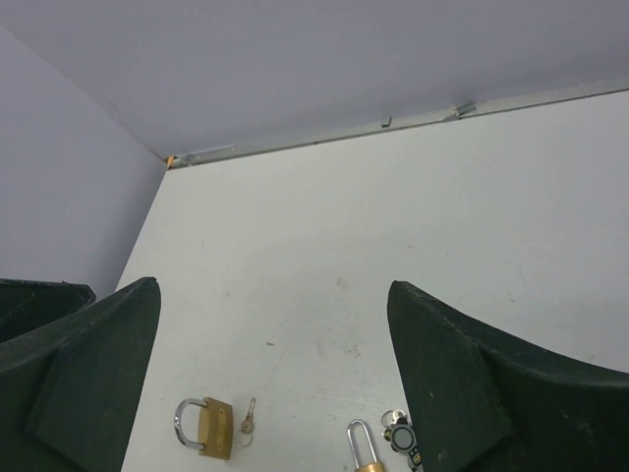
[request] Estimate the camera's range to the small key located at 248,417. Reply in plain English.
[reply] Its depth is about 21.4 inches.
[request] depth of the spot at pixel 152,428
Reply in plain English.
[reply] Roughly 23.7 inches.
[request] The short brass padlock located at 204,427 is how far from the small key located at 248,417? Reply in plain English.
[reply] I get 2.3 inches.
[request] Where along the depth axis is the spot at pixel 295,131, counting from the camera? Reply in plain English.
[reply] Estimated at 31.5 inches.
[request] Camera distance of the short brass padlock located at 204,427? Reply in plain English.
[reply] It's about 20.1 inches away.
